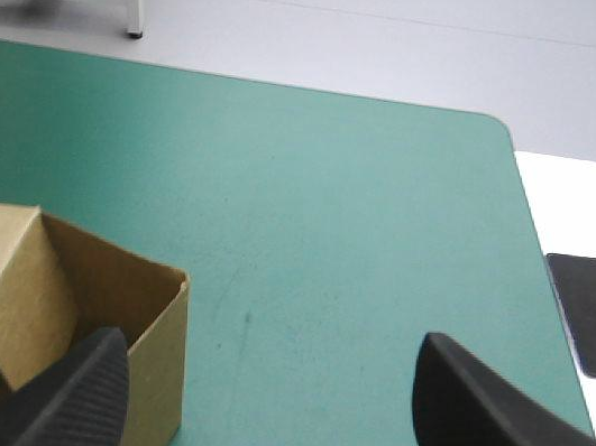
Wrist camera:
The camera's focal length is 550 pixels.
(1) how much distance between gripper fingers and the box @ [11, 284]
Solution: about 24.0 centimeters
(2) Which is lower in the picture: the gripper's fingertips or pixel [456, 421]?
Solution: pixel [456, 421]
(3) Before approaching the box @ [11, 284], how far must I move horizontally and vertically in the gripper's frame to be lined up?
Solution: left by 14.5 centimeters; down by 7.0 centimeters
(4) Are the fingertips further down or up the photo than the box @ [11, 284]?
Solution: down
